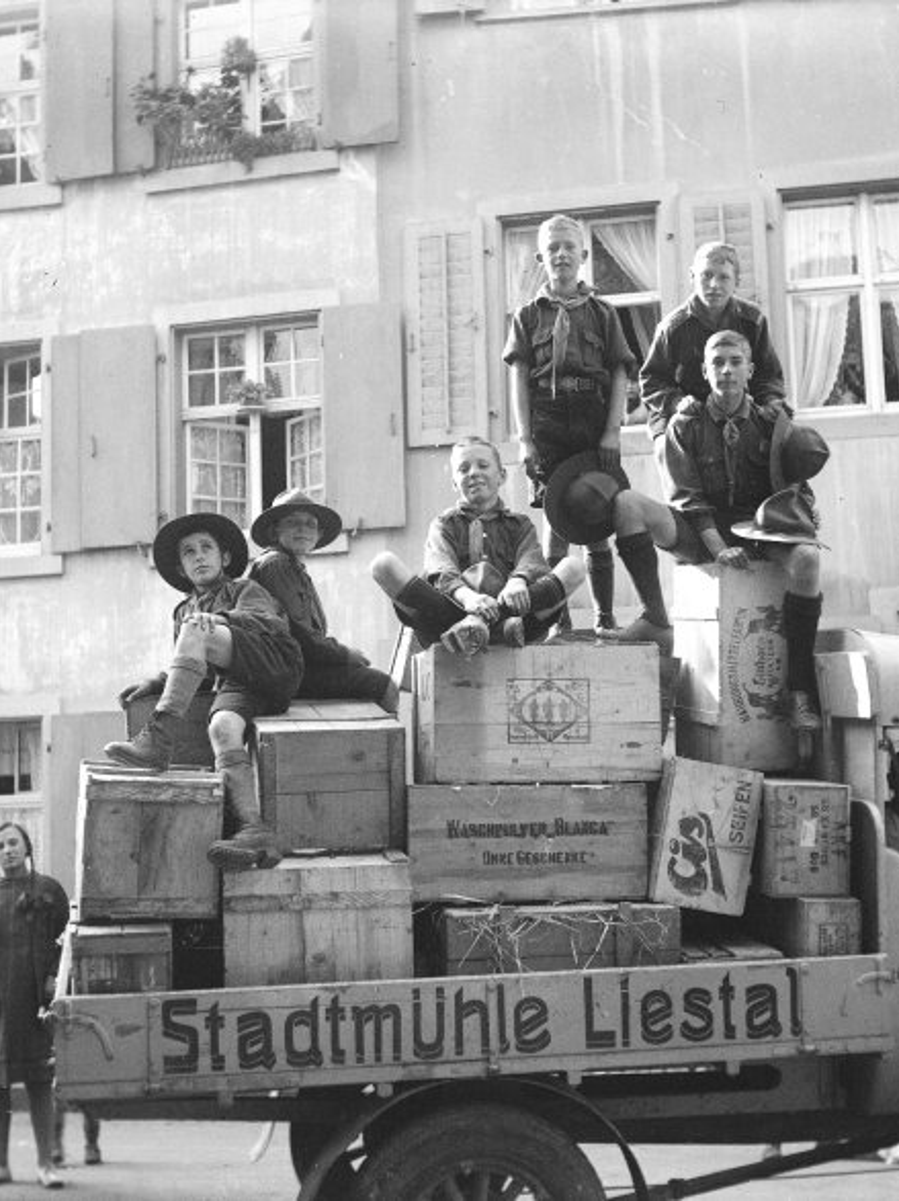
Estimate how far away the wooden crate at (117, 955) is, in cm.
489.8
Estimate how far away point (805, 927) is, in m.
5.199
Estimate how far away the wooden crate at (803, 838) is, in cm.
533.6
